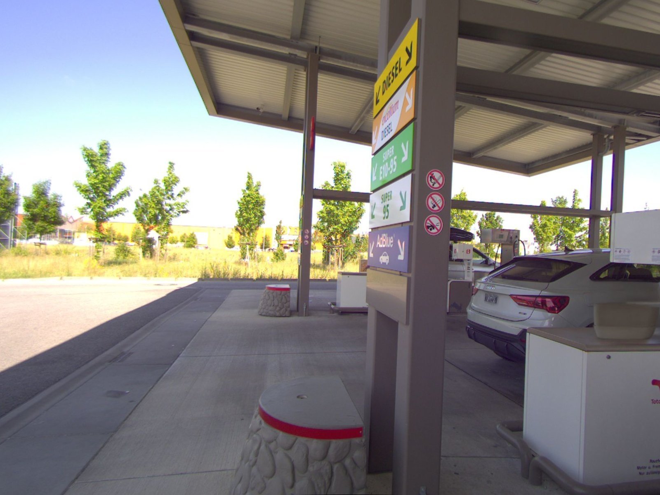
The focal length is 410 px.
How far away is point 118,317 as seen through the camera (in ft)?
25.3

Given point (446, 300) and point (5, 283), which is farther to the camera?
point (5, 283)

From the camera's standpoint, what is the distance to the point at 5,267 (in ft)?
61.6

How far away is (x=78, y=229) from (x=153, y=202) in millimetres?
63832

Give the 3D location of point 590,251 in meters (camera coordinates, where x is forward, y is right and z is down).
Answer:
(4.39, 2.92, 0.04)

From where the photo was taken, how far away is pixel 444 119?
79.3 inches

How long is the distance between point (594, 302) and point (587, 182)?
33.3 ft

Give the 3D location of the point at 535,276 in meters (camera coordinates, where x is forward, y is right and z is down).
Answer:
(4.31, 2.25, 0.30)

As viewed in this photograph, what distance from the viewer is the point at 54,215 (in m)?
29.4

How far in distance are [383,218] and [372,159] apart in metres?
0.48

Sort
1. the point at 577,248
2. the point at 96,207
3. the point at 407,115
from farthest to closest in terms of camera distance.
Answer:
the point at 96,207 → the point at 577,248 → the point at 407,115

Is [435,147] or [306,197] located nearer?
[435,147]

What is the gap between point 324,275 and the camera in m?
20.3

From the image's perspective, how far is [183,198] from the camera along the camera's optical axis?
25494mm

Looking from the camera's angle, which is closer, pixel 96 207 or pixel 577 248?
pixel 577 248

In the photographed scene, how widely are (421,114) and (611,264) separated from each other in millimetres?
1937

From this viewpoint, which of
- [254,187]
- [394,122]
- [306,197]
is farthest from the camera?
[254,187]

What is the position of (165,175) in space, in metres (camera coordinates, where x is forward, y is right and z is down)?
(25.14, -9.86, -4.16)

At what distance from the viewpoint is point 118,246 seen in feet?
97.8

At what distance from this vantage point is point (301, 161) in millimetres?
9561

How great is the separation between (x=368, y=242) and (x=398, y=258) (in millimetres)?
622

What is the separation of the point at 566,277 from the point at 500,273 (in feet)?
2.39

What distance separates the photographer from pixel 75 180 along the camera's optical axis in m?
21.8
